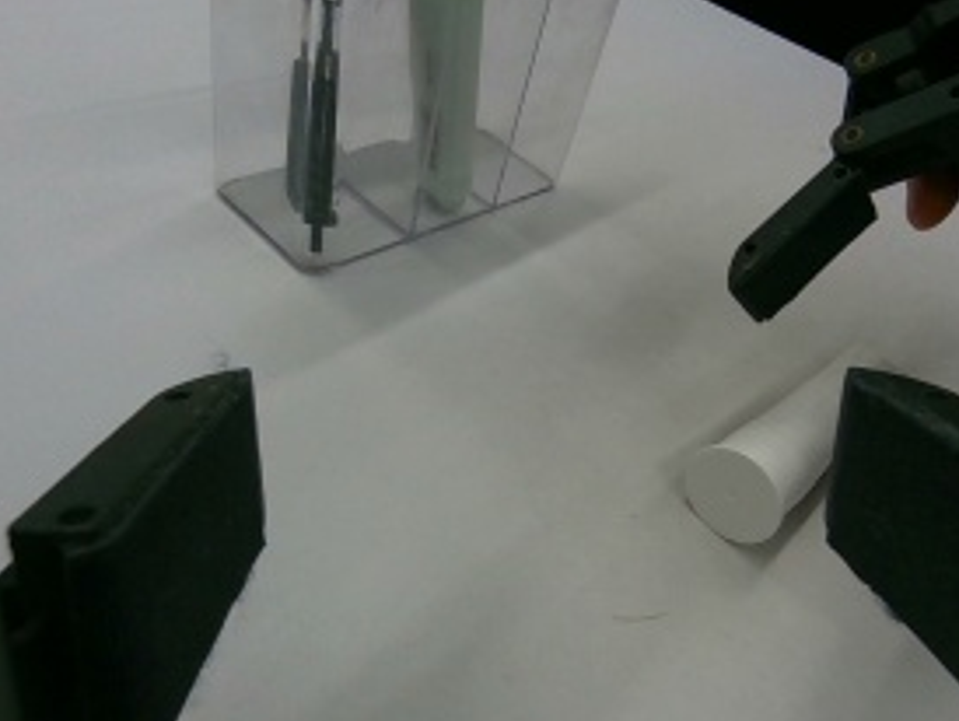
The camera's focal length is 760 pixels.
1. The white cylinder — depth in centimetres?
approximately 19.0cm
